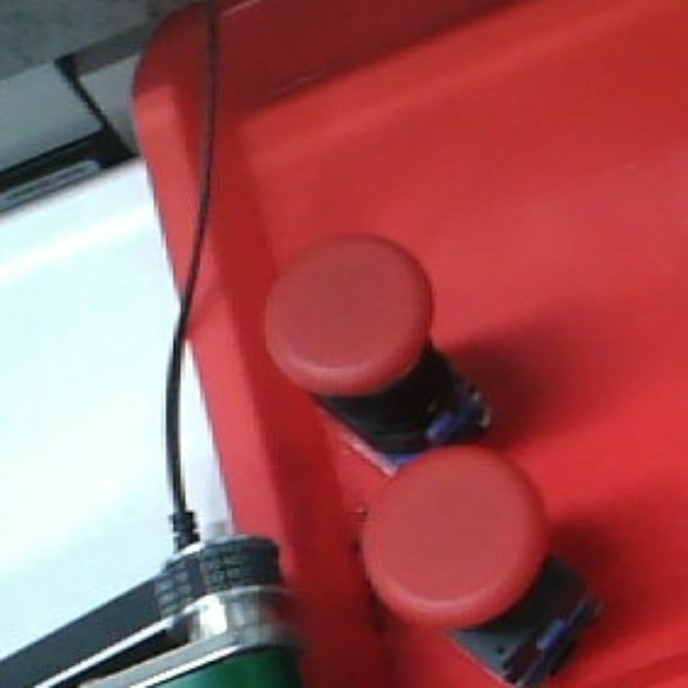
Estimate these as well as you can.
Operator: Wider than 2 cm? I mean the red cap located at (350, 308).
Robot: Yes.
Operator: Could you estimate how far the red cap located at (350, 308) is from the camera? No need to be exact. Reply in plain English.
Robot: The red cap located at (350, 308) lies at roughly 0.26 m from the camera.
